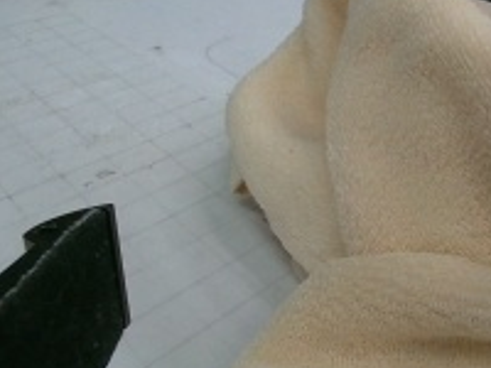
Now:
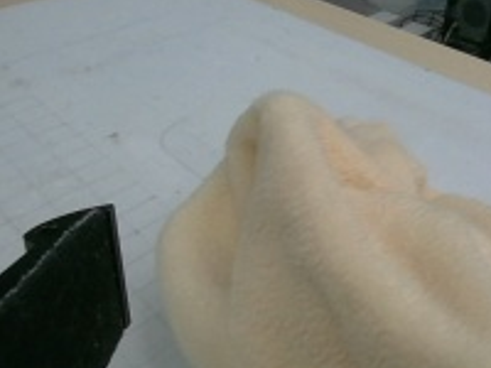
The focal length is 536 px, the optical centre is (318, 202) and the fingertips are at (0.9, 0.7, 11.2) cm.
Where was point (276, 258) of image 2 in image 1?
[386, 70]
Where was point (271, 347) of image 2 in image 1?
[378, 162]
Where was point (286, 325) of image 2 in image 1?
[397, 136]
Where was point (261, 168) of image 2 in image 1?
out of view
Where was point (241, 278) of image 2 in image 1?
[340, 102]
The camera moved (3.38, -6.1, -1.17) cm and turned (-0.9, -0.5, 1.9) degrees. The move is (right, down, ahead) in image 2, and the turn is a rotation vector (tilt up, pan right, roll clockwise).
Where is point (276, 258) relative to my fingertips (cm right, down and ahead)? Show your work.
Same point in image 1: (386, 70)
Lens distortion: small
With the camera's turn undone = (386, 70) rotated by (0.9, 0.5, -1.9) degrees = (386, 59)
Shift in y = 59 - 258 = -199 px
Pixels from centre = 59 - 202 = -143 px
Depth = (focal length * move down - pixels from centre * move ahead) / shift = (536 * (-6.1) - (-143) * (-1.17)) / (-199) = (-3269.6 - 167.31) / (-199) = -3436.91 / (-199) = 17.3 cm
Right of the camera = (x - centre x) * depth / focal length = (276 - 318) * 17.3 / 536 = -1.4 cm
Down from the camera = (y - centre y) * depth / focal length = (258 - 202) * 17.3 / 536 = 1.8 cm
Offset = (right, down, depth) - fingertips = (-1.4, 1.8, 17.3) - (0.9, 0.7, 11.2) = (-2.3, 1.1, 6.1) cm
Between the fingers? no
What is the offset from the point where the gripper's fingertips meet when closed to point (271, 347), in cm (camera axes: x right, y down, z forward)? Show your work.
Same point in image 1: (378, 162)
Lens distortion: small
With the camera's turn undone = (378, 162) rotated by (0.9, 0.5, -1.9) degrees = (381, 151)
Shift in y = 151 - 347 = -196 px
Pixels from centre = 151 - 202 = -51 px
Depth = (focal length * move down - pixels from centre * move ahead) / shift = (536 * (-6.1) - (-51) * (-1.17)) / (-196) = (-3269.6 - 59.67) / (-196) = -3329.27 / (-196) = 17.0 cm
Right of the camera = (x - centre x) * depth / focal length = (271 - 318) * 17.0 / 536 = -1.5 cm
Down from the camera = (y - centre y) * depth / focal length = (347 - 202) * 17.0 / 536 = 4.6 cm
Offset = (right, down, depth) - fingertips = (-1.5, 4.6, 17.0) - (0.9, 0.7, 11.2) = (-2.4, 3.9, 5.8) cm
Between the fingers? no
